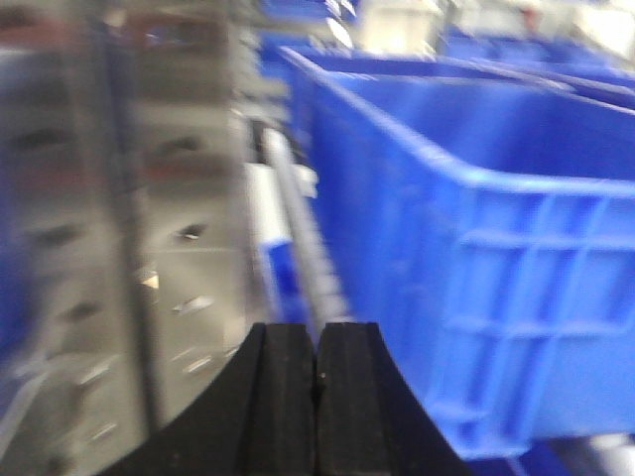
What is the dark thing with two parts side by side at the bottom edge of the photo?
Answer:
It is the gripper that belongs to the camera's own robot or hand-held tool.
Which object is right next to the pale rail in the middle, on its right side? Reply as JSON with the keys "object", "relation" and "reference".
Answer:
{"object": "blue plastic bin", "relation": "next to", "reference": "pale rail"}
What distance separates point (x=117, y=306) from the camera?
Answer:
26.2 cm
Range to the pale roller rail at (x=298, y=232)?
Answer:
54.5 cm
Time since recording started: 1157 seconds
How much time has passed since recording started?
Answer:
1157 seconds have passed since recording started.
Estimate how far from the lens the spot at (x=477, y=249) is.
Answer:
22.9 cm
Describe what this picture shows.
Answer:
A dark gripper points toward a blue plastic bin beside a pale rail, with a blurry metallic surface on the left.
